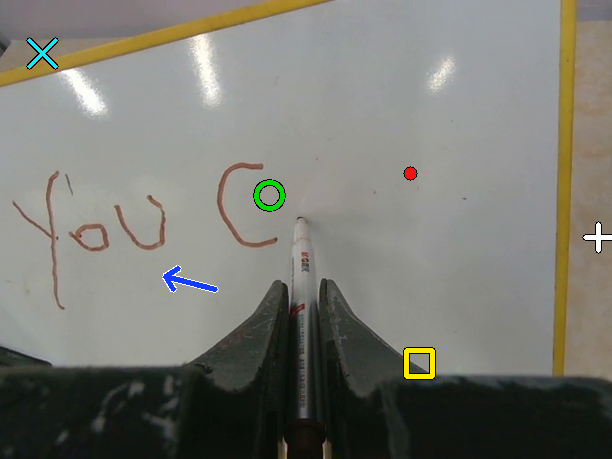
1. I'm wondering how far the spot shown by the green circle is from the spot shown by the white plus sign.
30.0 centimetres.
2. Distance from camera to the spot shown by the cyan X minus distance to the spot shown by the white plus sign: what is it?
31.3 centimetres.
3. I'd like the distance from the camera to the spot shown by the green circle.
21.1 centimetres.
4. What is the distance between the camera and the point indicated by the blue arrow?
23.3 centimetres.
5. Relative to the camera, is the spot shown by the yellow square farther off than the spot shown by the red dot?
Yes.
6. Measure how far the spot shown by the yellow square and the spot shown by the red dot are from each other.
12.7 centimetres.
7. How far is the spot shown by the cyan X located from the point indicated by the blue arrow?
61.8 centimetres.
